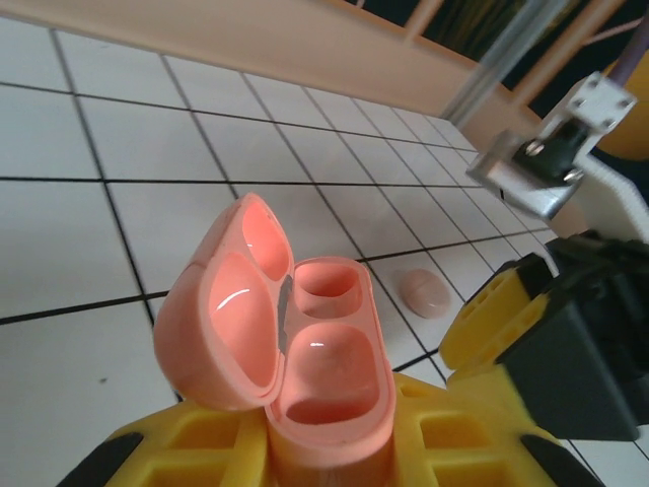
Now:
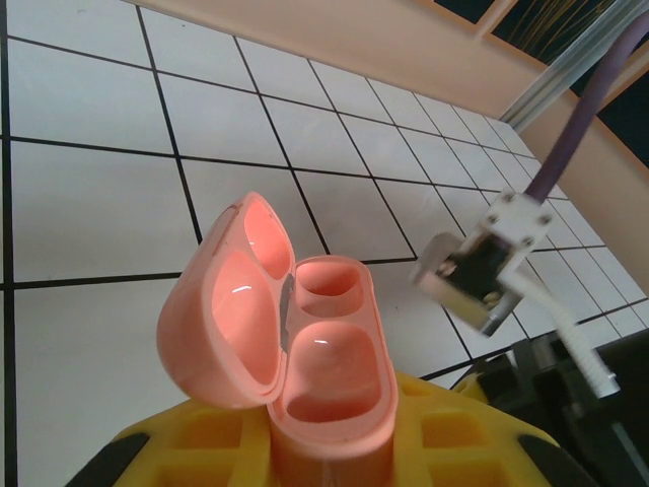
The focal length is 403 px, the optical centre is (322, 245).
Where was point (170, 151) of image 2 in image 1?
[96, 177]
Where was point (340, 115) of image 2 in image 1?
[278, 125]
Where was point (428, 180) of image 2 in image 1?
[373, 181]
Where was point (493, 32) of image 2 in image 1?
[423, 35]
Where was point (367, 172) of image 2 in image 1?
[310, 180]
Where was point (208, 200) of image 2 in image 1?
[140, 224]
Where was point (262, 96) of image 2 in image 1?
[194, 113]
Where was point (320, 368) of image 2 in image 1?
moved
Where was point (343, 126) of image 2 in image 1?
[281, 135]
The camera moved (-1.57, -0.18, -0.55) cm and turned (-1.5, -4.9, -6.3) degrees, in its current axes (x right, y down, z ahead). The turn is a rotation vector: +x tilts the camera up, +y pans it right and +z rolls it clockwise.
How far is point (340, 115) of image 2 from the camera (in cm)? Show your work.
In image 1: (278, 125)
Lens distortion: small
Without the rotation = (278, 125) rotated by (1.5, 4.9, 6.3) degrees = (326, 112)
Parallax in x = 326 − 340 = -14 px
Pixels from centre = 326 − 322 = 4 px
Depth = (focal length × move right − pixels from centre × move ahead) ÷ parallax = (403 × (-1.57) − 4 × (-0.55)) ÷ (-14) = (-632.71 − (-2.2)) ÷ (-14) = -630.51 ÷ (-14) = 45.0 cm
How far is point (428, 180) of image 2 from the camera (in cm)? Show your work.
In image 1: (373, 181)
Lens distortion: small
Without the rotation = (373, 181) rotated by (1.5, 4.9, 6.3) degrees = (416, 177)
Parallax in x = 416 − 428 = -12 px
Pixels from centre = 416 − 322 = 94 px
Depth = (focal length × move right − pixels from centre × move ahead) ÷ parallax = (403 × (-1.57) − 94 × (-0.55)) ÷ (-12) = (-632.71 − (-51.7)) ÷ (-12) = -581.01 ÷ (-12) = 48.4 cm
